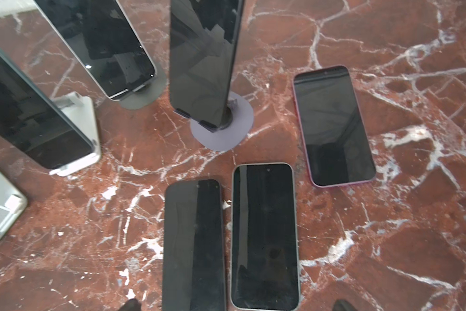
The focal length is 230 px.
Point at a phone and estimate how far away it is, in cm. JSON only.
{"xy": [335, 139], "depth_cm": 27.0}
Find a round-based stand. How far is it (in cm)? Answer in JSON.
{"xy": [148, 94], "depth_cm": 34.0}
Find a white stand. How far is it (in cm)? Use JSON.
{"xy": [76, 106], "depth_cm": 34.3}
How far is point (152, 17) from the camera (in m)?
0.39
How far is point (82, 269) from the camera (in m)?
0.28
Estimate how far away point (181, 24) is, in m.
0.21
